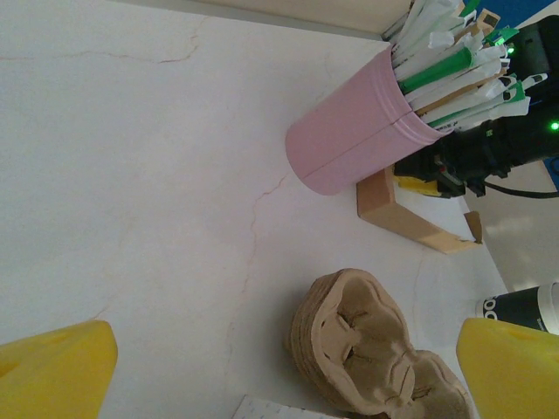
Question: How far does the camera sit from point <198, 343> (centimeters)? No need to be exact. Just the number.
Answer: 28

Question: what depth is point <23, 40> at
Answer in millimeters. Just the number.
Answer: 277

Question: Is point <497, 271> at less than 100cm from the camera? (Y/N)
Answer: Y

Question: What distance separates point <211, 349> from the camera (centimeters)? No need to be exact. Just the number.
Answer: 29

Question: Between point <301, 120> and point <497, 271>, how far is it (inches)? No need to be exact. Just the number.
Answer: 20

